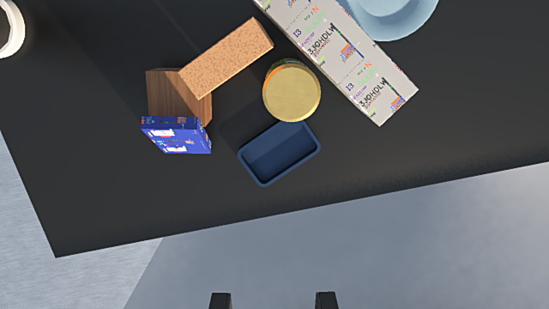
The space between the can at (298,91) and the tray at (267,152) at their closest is 0.9 cm.
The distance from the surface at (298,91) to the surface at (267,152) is 16.4 cm.
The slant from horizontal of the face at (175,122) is 32°.
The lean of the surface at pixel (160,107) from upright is 90°.
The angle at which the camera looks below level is 73°.
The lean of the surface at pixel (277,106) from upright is 90°.
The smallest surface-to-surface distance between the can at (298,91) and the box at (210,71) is 2.1 cm.
